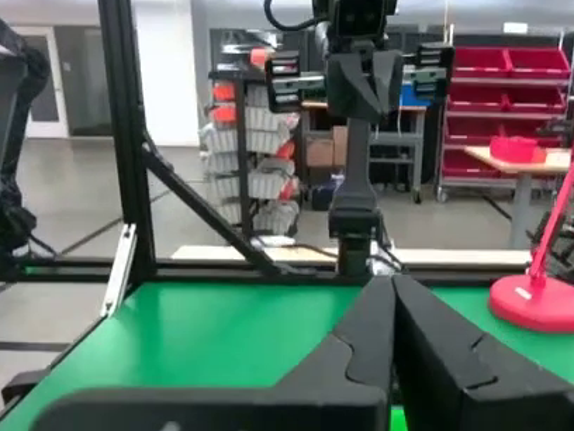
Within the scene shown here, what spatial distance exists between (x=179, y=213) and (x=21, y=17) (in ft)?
10.561

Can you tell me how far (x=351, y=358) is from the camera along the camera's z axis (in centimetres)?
6.5

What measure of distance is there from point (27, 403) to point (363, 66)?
48.2cm

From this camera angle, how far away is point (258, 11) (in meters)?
5.128

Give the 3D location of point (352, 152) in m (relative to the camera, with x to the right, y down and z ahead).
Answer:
(0.109, -0.103, 0.748)

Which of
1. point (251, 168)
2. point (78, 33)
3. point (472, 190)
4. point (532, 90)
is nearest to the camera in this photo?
point (251, 168)

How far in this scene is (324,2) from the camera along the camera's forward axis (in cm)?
45.9

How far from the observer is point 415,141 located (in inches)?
156.63

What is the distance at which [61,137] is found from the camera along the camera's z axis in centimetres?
575.3

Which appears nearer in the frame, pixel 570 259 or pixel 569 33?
pixel 570 259

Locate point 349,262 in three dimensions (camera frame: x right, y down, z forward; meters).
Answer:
(0.106, 0.079, 0.759)

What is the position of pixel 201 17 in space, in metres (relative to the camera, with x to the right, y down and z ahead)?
(-0.914, -2.169, 5.174)

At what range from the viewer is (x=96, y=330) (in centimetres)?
64.7

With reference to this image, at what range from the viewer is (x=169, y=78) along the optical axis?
5.330 m

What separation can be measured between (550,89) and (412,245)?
6.111 ft

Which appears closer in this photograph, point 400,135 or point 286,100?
point 286,100

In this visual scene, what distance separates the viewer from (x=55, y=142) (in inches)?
226.27

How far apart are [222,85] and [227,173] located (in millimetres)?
506

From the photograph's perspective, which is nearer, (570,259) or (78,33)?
(570,259)

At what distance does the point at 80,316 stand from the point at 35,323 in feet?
0.620

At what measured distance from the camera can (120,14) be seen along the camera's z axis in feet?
2.259

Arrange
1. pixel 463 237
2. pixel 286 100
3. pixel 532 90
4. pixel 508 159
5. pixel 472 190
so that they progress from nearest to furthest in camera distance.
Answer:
pixel 286 100, pixel 508 159, pixel 463 237, pixel 532 90, pixel 472 190

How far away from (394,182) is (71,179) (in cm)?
310.8
